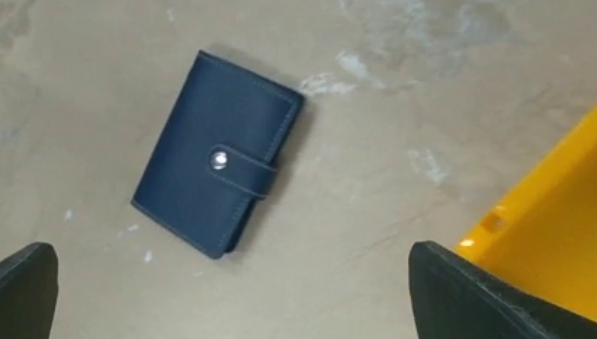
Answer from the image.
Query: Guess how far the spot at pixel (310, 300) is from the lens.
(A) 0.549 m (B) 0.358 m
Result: (B)
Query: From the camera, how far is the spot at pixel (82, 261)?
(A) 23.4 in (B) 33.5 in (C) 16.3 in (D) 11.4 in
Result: (C)
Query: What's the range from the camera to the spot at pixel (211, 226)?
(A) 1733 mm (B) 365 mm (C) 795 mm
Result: (B)
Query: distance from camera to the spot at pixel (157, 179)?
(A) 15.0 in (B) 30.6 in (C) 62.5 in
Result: (A)
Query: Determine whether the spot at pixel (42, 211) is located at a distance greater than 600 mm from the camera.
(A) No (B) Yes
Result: (A)
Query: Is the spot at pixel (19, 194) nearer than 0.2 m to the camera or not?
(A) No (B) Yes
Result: (A)
